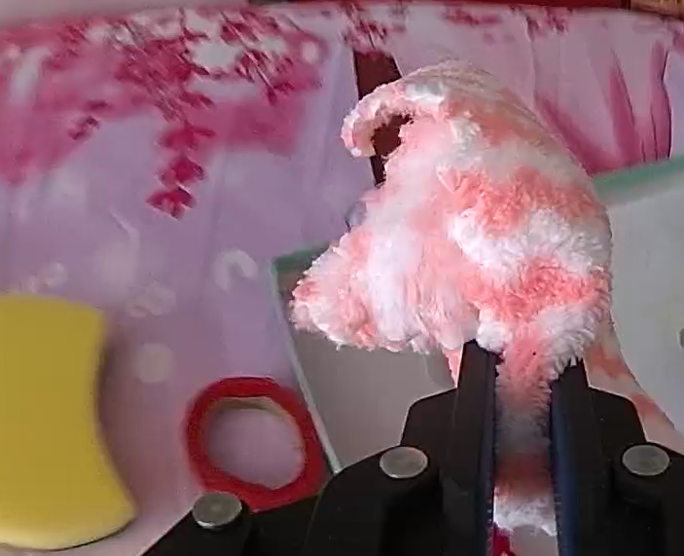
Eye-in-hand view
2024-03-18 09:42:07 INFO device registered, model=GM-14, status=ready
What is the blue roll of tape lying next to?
The roll of tape is red, not blue; it's beside the tray.

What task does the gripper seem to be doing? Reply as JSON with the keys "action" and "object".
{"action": "picking up or moving", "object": "fluffy pink and white cloth"}

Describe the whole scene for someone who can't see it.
A black gripper holds a fluffy pink and white cloth above a table with a pink floral covering. A pale tray with a greenish rim lies beneath the cloth, and a red ring that looks like a roll of tape sits beside it. A yellow sponge with curved sides is at the left edge.

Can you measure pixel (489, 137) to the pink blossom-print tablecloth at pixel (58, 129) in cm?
29.3 centimeters

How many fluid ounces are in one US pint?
16 US fluid ounces

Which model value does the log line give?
GM-14

